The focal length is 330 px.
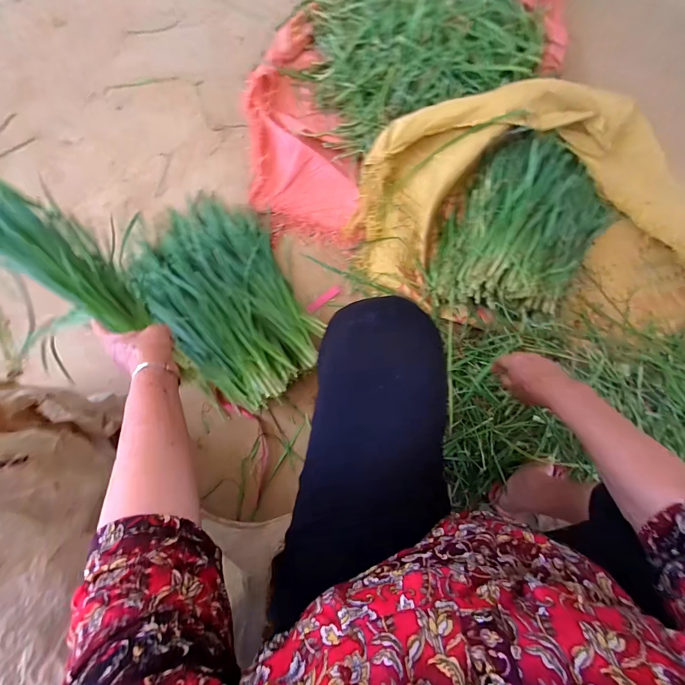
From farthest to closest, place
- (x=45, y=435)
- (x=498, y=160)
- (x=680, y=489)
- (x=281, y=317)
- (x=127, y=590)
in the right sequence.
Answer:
(x=498, y=160) > (x=281, y=317) > (x=45, y=435) > (x=680, y=489) > (x=127, y=590)

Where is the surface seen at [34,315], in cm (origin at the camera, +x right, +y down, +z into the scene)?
(-70.3, -6.1, 76.1)

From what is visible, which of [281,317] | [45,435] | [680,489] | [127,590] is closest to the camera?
[127,590]

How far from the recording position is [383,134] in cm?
80.8

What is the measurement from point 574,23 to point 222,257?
130.5cm

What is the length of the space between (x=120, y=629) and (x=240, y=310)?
1.753ft

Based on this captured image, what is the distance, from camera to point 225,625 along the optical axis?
27.0cm

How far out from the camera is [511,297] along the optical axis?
694 millimetres

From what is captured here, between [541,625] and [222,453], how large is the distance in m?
0.662

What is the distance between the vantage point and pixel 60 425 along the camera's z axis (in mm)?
590

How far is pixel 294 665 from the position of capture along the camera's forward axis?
0.221m

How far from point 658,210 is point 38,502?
1350mm

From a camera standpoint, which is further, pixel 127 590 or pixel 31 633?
pixel 31 633

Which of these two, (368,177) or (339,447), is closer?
(339,447)

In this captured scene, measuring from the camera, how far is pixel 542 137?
2.608 ft

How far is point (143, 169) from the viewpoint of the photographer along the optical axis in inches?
32.92

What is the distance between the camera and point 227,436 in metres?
0.756

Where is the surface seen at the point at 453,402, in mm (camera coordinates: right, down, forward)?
(244, 131, 731)

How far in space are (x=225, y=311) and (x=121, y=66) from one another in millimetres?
738

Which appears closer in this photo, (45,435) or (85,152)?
(45,435)

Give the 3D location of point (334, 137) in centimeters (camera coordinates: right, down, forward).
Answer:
(-1.9, -50.7, 82.4)

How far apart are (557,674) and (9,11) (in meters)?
1.593

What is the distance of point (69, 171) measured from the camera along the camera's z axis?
31.62 inches
